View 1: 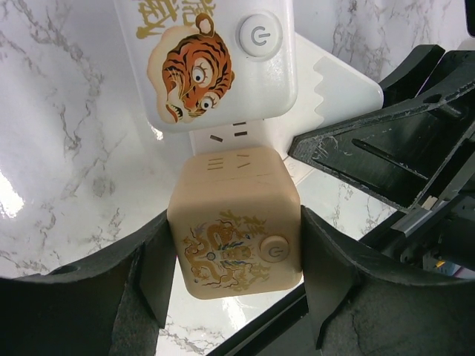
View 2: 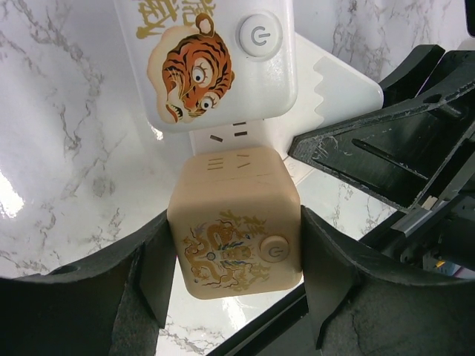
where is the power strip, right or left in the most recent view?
Right

